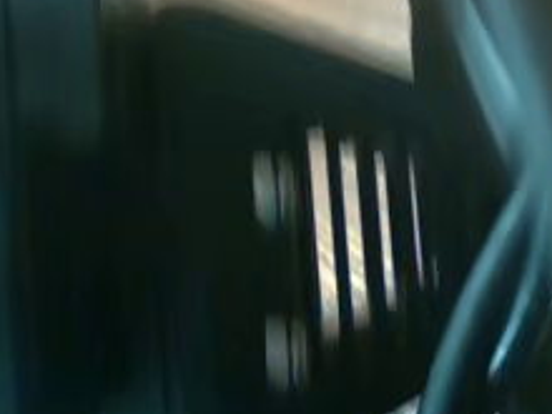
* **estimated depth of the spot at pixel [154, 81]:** 9.8 centimetres
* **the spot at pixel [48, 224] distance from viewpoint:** 8.4 centimetres
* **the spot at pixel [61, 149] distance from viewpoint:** 8.3 centimetres
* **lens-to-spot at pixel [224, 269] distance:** 10.1 centimetres
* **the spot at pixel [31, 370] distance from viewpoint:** 8.1 centimetres
